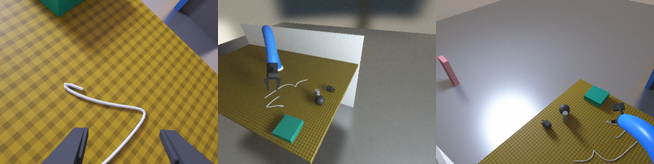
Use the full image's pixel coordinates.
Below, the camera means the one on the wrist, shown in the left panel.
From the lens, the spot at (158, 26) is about 0.30 meters away.
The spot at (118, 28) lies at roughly 0.28 meters from the camera.
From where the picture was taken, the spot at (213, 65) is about 1.31 meters away.
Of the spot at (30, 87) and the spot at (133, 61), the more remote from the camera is the spot at (133, 61).
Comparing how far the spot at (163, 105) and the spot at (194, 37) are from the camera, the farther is the spot at (194, 37).
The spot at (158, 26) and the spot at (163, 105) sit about 0.15 meters from each other.
